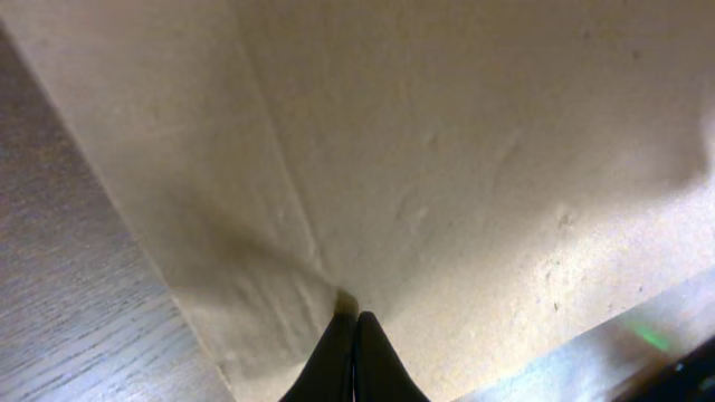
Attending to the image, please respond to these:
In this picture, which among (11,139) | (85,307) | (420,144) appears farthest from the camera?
(85,307)

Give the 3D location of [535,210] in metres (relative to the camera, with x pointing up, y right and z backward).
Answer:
(-0.002, 0.050, -0.102)

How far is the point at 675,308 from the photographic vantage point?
331 millimetres

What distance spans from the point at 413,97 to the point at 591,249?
0.081 metres

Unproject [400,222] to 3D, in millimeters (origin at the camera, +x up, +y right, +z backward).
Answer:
(-5, 10, -89)

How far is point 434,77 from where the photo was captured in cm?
7.9

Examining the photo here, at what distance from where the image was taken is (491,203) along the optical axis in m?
0.096

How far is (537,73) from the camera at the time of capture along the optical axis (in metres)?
0.087

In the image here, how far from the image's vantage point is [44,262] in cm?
15.6

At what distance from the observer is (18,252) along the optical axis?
15.2 centimetres

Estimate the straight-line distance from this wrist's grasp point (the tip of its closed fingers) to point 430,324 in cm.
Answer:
2.2

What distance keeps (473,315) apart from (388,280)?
32mm

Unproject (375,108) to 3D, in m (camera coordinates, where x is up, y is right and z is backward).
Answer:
(0.020, 0.004, -0.078)

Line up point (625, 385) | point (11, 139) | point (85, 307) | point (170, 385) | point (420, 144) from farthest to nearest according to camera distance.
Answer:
point (625, 385)
point (170, 385)
point (85, 307)
point (11, 139)
point (420, 144)

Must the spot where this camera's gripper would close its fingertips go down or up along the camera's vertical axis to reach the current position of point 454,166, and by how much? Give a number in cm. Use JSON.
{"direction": "up", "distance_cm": 4.2}

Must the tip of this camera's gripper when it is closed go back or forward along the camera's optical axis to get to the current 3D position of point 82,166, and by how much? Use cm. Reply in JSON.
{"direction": "forward", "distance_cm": 5.3}

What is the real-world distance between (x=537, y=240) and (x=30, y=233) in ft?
0.642

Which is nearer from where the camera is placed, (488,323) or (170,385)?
(488,323)

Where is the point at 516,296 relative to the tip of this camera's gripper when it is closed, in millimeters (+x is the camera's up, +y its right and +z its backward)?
(5, 49, -15)

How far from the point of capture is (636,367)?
1.145 ft

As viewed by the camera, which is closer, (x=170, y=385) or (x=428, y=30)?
(x=428, y=30)

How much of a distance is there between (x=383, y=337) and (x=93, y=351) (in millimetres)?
174

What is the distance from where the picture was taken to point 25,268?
0.507ft

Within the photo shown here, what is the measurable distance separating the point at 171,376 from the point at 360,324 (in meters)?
0.165

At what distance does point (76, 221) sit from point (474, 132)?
0.545 ft

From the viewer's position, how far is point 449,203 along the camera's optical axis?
3.62 inches
